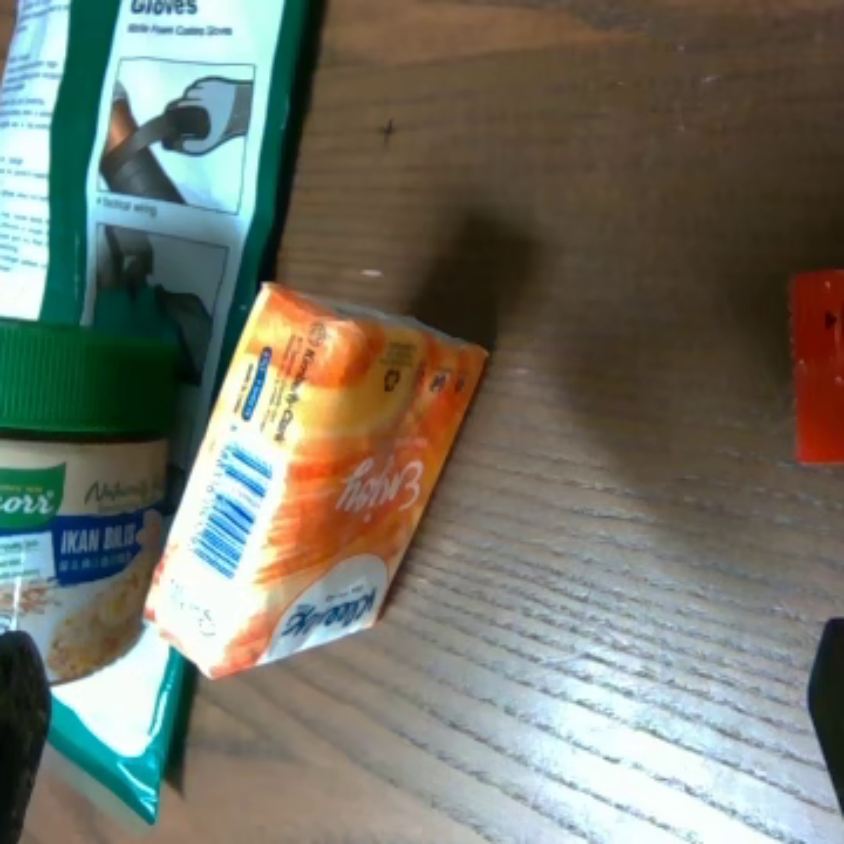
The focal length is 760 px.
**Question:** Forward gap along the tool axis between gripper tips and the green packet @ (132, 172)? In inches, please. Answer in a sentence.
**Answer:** The gripper's remaining advance to be level with the green packet @ (132, 172) is 6.0 in.

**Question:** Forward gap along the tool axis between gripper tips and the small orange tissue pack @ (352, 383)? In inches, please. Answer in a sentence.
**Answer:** The gripper's remaining advance to be level with the small orange tissue pack @ (352, 383) is 2.1 in.

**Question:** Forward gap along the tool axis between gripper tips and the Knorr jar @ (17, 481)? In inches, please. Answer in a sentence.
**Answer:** The gripper's remaining advance to be level with the Knorr jar @ (17, 481) is 2.8 in.

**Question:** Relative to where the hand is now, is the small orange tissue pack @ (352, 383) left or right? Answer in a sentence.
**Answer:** To center on the small orange tissue pack @ (352, 383), the arm must translate left.

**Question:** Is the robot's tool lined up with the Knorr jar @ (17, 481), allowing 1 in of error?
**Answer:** nope

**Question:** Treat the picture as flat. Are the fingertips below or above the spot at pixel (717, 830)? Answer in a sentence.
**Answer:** In the picture, the fingertips are above the spot at pixel (717, 830).

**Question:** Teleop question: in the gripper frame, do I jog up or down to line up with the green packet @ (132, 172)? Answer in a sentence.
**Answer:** To aim directly at the green packet @ (132, 172), the end effector must shift, in its own frame, up.

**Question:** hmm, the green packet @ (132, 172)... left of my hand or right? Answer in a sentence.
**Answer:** The side of the gripper that the green packet @ (132, 172) is on is the left.

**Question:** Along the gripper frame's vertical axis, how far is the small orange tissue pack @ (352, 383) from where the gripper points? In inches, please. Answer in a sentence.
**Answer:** The up/down move of the end effector in its own frame that lines it up with the small orange tissue pack @ (352, 383) is 0.8 in up.

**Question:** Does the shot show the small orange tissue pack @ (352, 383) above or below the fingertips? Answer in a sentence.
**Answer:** The small orange tissue pack @ (352, 383) appears above the fingertips in the shot.

